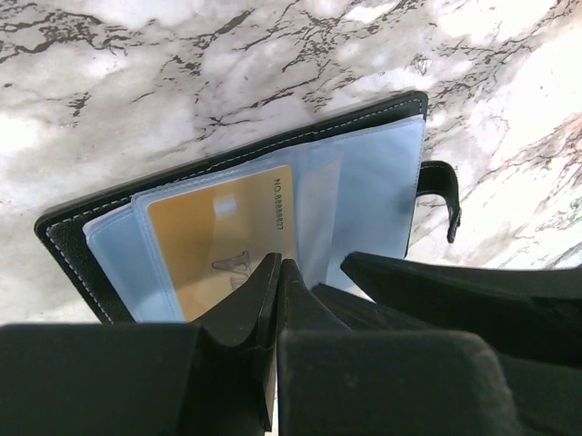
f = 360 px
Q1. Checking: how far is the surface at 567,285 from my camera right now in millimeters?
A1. The surface at 567,285 appears at a camera distance of 116 mm.

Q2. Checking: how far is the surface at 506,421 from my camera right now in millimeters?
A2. The surface at 506,421 appears at a camera distance of 28 mm.

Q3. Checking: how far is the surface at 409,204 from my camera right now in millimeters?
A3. The surface at 409,204 appears at a camera distance of 180 mm.

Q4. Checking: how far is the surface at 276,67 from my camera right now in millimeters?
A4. The surface at 276,67 appears at a camera distance of 124 mm.

